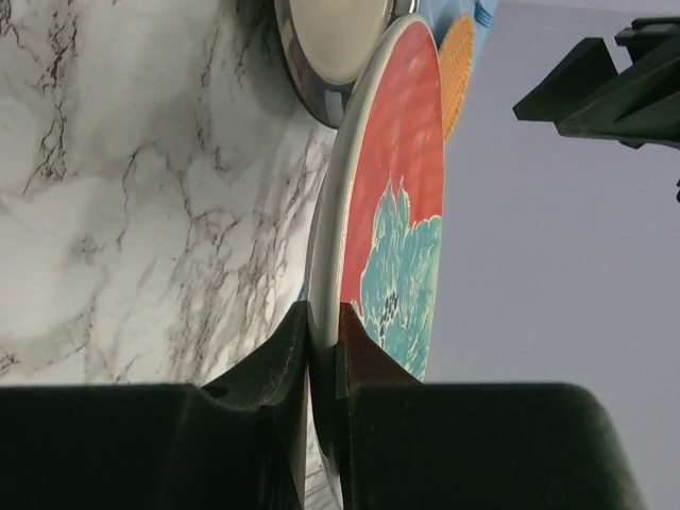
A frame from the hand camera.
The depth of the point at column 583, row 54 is 30.1 cm.
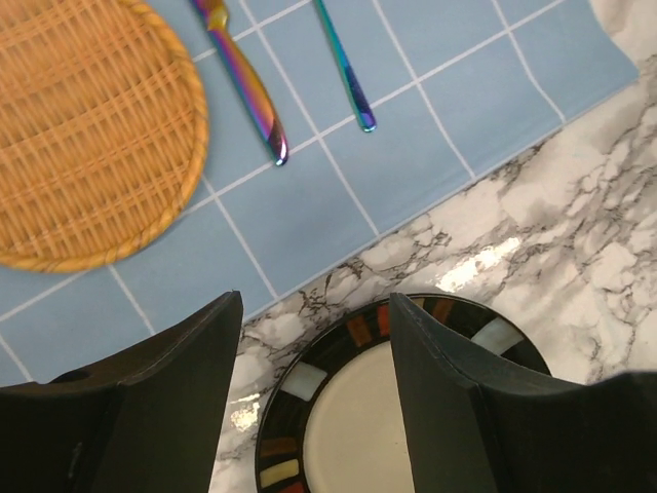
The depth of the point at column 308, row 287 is 28.6 cm.
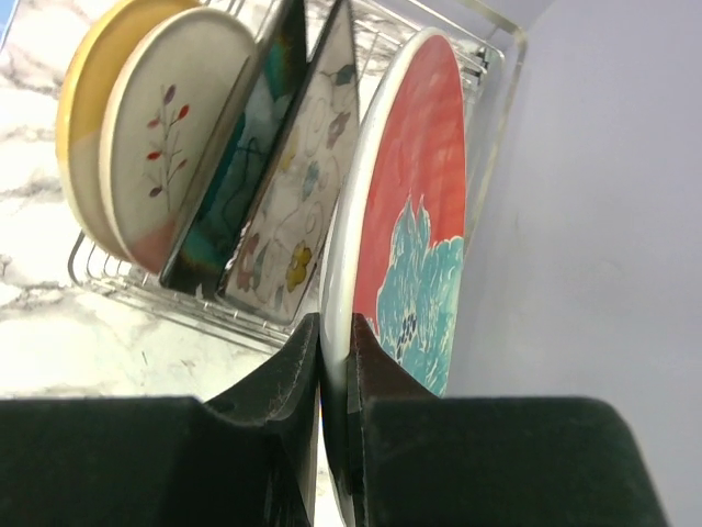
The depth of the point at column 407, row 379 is 8.9 cm.
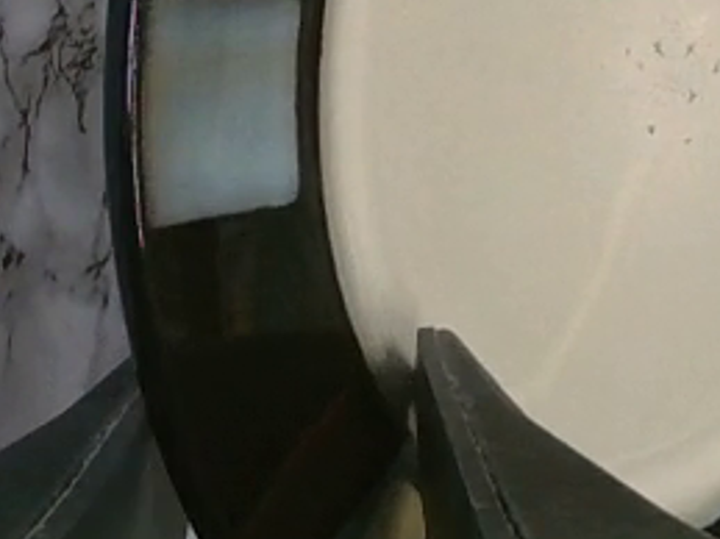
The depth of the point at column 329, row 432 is 13.0 cm.
